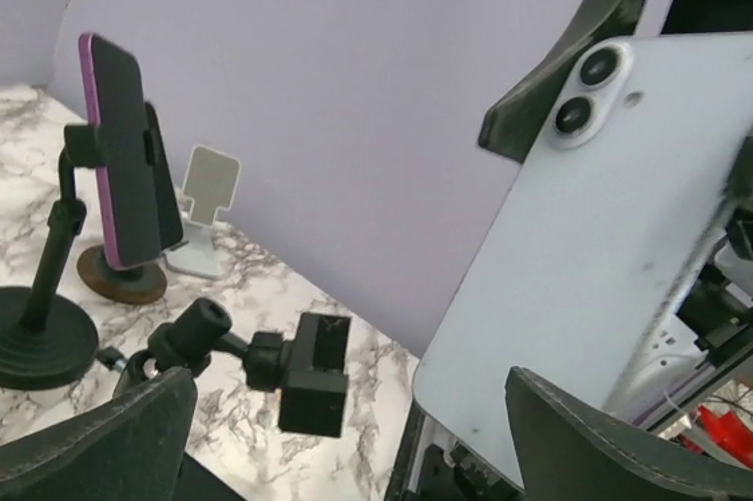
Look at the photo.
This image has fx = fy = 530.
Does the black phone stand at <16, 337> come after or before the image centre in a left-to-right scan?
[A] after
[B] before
B
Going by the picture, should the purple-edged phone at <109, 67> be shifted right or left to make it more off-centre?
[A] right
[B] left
B
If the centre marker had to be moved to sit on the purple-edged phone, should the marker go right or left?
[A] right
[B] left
B
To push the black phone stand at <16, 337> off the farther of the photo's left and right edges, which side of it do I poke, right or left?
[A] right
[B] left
B
